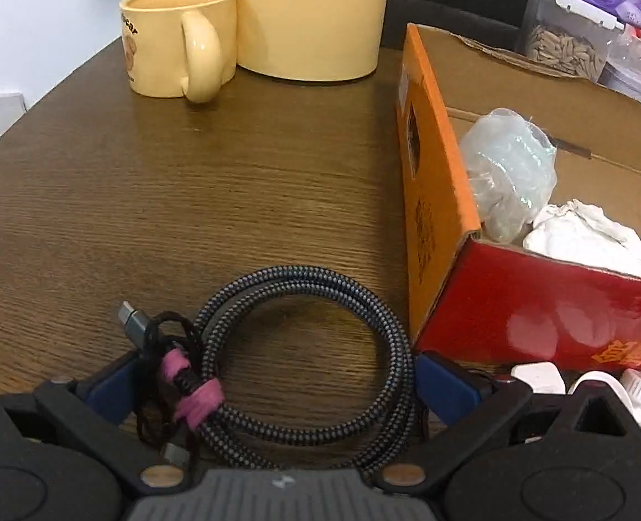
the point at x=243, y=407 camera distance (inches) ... 5.8
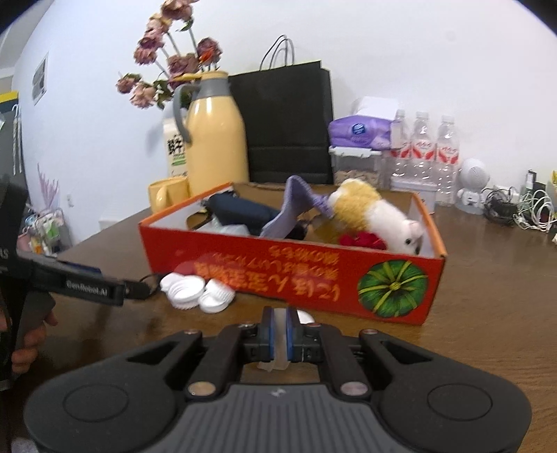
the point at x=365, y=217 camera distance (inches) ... 10.4
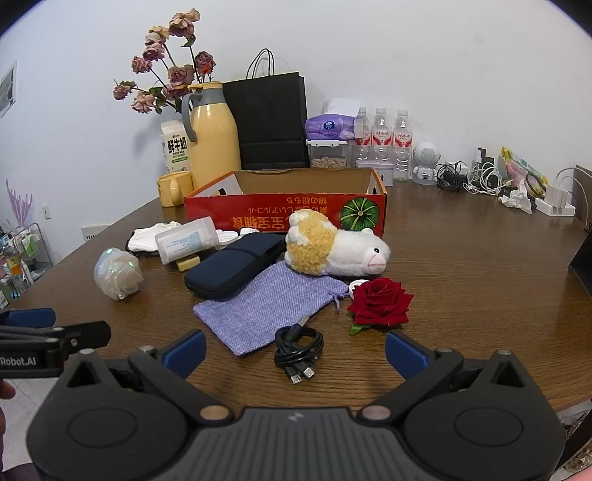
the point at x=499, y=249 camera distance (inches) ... 14.3
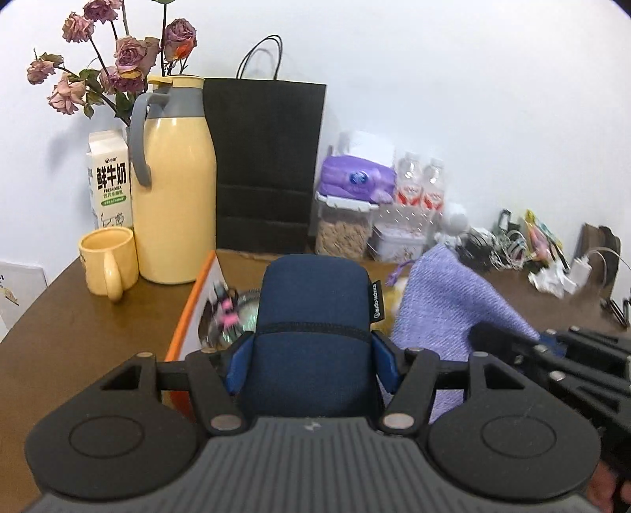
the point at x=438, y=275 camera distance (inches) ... 7.3
